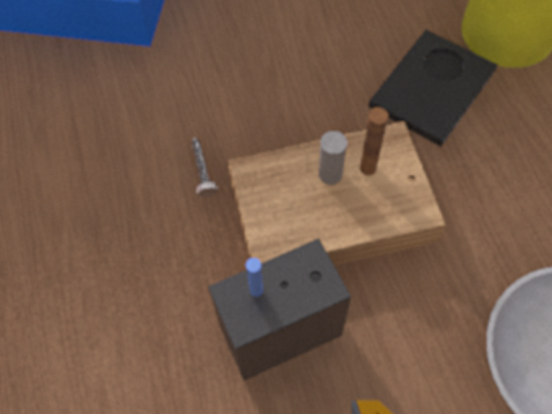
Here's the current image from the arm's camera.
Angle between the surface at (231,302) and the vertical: 90 degrees
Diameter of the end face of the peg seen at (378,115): 1 centimetre
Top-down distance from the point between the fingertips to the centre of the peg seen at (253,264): 10 centimetres
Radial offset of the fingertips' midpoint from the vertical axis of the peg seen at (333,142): 20 centimetres
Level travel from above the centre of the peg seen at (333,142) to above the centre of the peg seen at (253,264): 10 centimetres
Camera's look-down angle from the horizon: 65 degrees
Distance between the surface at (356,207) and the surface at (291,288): 9 centimetres
